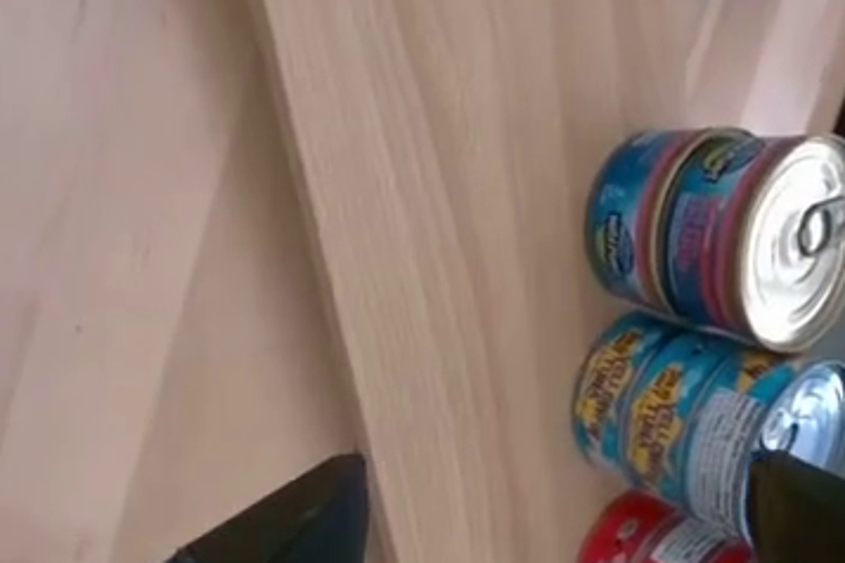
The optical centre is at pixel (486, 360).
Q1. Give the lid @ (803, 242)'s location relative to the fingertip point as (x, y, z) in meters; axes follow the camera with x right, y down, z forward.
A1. (0.116, -0.063, 0.196)

